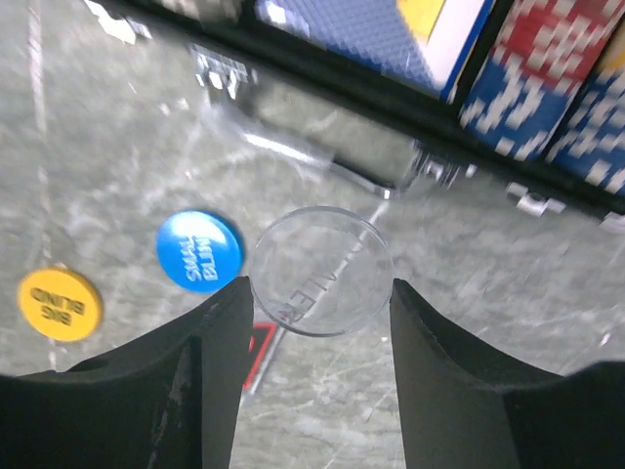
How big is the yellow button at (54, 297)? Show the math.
True span ≈ 5.1 cm
Edge pixels: (30, 273), (90, 333)
Span in pixels = sqrt((90 - 30)^2 + (333 - 273)^2) = 85 px
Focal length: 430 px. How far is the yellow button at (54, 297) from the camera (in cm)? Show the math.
Distance = focal length * true span / span in pixels = 430 * 5.1 / 85 = 25.8 cm
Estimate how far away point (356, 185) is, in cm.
22.8
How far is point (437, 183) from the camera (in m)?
0.23
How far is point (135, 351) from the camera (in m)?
0.08
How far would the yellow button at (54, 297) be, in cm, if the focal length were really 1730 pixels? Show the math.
Distance = focal length * true span / span in pixels = 1730 * 5.1 / 85 = 103.8 cm
